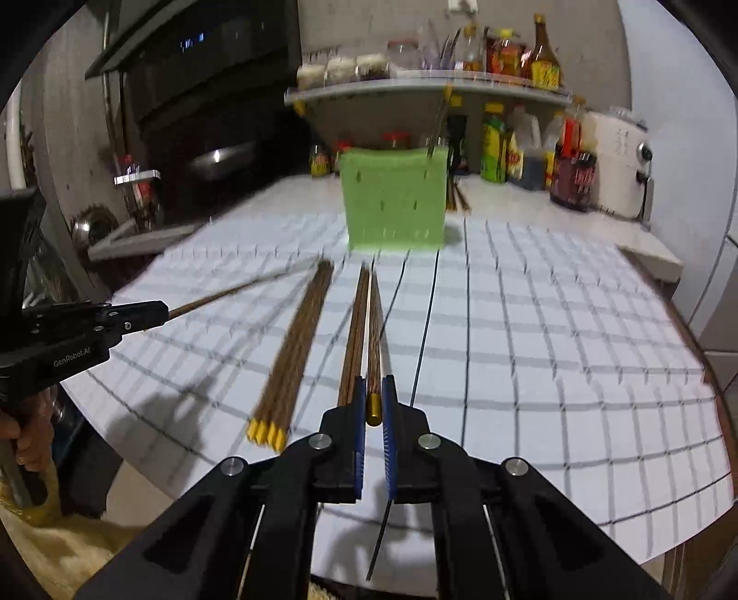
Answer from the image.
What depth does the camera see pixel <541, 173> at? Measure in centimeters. 61.1 cm.
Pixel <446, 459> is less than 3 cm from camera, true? No.
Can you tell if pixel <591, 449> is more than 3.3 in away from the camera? Yes.
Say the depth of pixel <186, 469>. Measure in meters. 0.159 m.
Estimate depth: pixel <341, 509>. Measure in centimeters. 14.4 cm.
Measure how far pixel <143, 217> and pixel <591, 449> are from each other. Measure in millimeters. 1453 mm.
